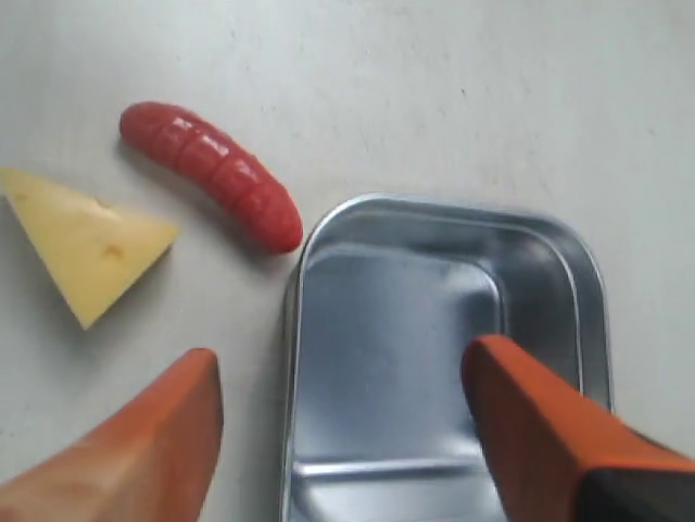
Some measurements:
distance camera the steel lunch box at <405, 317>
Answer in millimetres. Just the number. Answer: 279
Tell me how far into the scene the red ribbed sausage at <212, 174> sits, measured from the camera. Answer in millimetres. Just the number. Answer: 234
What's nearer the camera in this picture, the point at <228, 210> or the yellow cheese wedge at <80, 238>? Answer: yellow cheese wedge at <80, 238>
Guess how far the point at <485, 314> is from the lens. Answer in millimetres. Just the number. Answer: 295
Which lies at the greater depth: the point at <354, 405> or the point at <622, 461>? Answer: point at <354, 405>
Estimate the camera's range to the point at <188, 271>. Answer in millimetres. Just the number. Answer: 247
